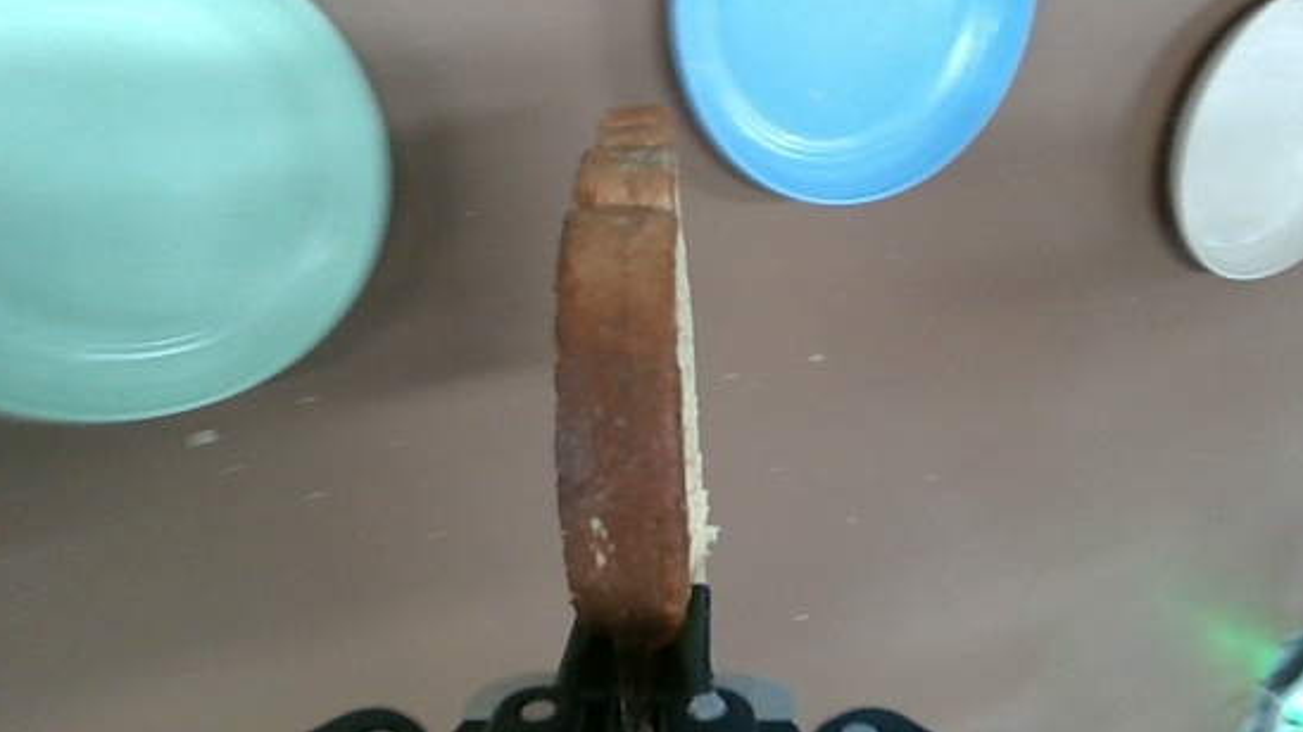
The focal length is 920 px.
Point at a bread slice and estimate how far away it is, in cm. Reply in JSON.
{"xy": [633, 505], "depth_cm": 12.8}
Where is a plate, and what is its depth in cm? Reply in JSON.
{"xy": [162, 146], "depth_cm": 35.7}
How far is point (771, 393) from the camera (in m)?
0.531
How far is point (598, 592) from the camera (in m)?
0.132
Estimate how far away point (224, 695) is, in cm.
45.9
